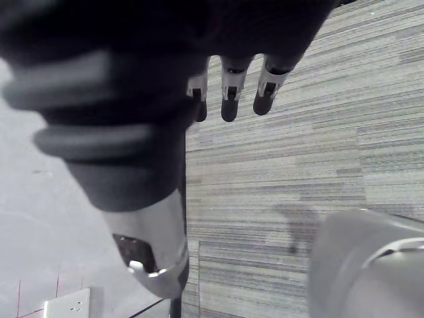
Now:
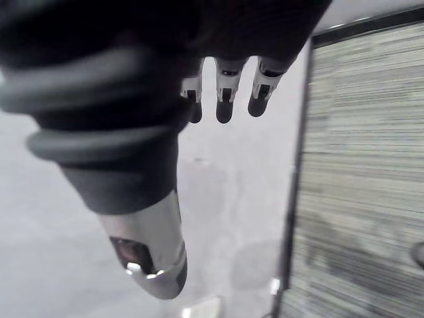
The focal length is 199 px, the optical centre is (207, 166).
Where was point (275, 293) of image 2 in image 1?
hidden
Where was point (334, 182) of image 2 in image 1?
[207, 172]
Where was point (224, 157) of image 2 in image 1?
hidden
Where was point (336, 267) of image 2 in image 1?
[214, 239]
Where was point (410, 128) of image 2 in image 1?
[248, 122]
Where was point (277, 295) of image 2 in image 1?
hidden
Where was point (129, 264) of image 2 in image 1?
on the gripper
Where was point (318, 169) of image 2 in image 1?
[196, 163]
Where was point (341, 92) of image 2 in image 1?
[206, 100]
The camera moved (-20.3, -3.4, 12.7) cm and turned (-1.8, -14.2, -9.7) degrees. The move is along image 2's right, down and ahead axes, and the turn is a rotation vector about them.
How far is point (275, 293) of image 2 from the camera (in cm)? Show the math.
In image 1: hidden, so can't triangulate
Estimated depth ≈ 62.4 cm
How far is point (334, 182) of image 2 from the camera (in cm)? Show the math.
In image 1: (207, 172)
Lens distortion: small
Without the rotation = (207, 172) rotated by (1.8, 14.2, 9.7) degrees = (257, 170)
Parallax in x = 257 − 334 = -77 px
Pixels from centre = 257 − 207 = 50 px
Depth = (focal length × move right − pixels from centre × move ahead) / parallax = (199 × (-20.3) − 50 × 12.7) / (-77) = (-4039.7 − 635) / (-77) = -4674.7 / (-77) = 60.7 cm
